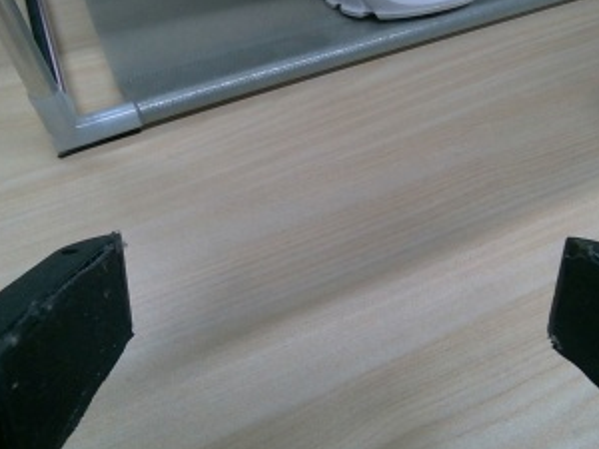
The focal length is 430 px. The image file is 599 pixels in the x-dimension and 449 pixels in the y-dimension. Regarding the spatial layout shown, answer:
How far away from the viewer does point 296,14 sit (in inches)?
9.18

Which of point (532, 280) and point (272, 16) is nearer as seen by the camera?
point (532, 280)

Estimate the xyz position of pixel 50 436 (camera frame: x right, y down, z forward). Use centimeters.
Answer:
(-3.9, 3.3, 6.6)

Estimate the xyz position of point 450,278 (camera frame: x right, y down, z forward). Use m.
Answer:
(0.053, 0.019, 0.153)

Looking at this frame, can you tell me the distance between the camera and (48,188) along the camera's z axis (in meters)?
0.172

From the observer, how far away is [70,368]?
71 millimetres

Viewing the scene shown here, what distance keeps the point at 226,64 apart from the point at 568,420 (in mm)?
195

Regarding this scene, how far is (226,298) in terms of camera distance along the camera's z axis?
14.8 centimetres

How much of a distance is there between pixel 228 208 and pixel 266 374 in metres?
0.065

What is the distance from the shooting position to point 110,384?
0.430ft

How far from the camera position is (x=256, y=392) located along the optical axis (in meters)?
0.131

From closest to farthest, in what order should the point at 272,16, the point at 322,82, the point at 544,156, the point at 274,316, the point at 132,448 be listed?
the point at 132,448 → the point at 274,316 → the point at 544,156 → the point at 322,82 → the point at 272,16

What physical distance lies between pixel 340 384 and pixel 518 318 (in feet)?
0.213

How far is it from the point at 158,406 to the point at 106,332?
2.25 inches

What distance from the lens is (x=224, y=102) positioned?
0.201 meters

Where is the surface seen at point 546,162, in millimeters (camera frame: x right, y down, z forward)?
(105, -26, 184)

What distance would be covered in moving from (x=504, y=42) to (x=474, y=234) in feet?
0.421

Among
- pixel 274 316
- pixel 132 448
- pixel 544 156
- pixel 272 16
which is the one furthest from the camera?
pixel 272 16

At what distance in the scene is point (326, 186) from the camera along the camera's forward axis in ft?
0.575

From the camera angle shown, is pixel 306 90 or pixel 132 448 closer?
pixel 132 448

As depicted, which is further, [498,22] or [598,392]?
[498,22]

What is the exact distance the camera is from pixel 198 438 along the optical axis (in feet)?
0.406

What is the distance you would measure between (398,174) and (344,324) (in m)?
0.070
